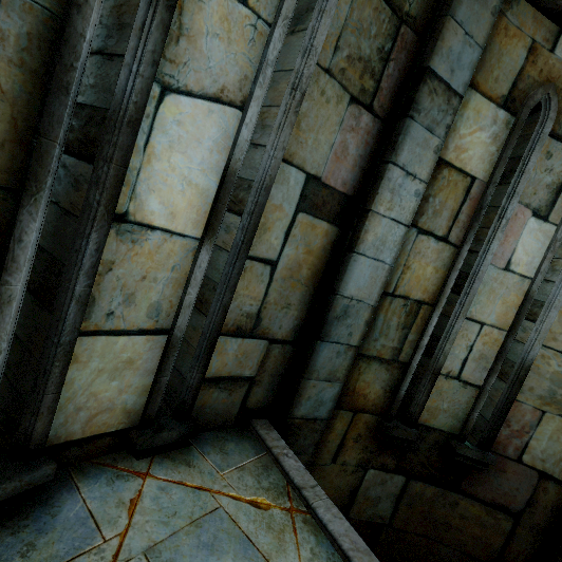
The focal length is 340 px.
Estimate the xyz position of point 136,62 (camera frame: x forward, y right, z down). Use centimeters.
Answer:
(137, -60, -91)

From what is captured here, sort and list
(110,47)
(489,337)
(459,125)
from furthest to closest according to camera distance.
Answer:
1. (489,337)
2. (459,125)
3. (110,47)

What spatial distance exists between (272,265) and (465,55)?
87.6 inches

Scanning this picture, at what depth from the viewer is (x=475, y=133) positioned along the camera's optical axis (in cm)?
302

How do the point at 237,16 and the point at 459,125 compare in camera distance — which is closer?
the point at 237,16

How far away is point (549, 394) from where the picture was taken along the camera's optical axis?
3.65 m

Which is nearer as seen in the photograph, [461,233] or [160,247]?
[160,247]

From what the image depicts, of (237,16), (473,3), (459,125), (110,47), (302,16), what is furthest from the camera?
(459,125)

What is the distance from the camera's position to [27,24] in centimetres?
106

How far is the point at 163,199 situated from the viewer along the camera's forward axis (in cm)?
172

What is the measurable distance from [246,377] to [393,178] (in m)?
1.95

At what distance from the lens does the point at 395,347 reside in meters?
3.38

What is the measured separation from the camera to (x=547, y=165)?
10.7ft

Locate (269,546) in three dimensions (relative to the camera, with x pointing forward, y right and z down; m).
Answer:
(1.92, -0.06, 1.47)

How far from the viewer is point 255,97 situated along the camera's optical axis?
1840mm

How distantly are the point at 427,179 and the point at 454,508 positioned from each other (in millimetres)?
3645

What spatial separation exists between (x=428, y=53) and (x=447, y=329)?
2.47m

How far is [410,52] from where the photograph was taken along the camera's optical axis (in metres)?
2.50

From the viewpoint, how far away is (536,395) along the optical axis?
12.0 ft

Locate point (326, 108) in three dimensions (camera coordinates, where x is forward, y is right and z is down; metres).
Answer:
(2.26, 0.31, -1.17)

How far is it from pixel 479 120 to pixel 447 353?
7.27 feet

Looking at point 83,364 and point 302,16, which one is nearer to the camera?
point 83,364

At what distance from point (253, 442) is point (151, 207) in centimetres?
199
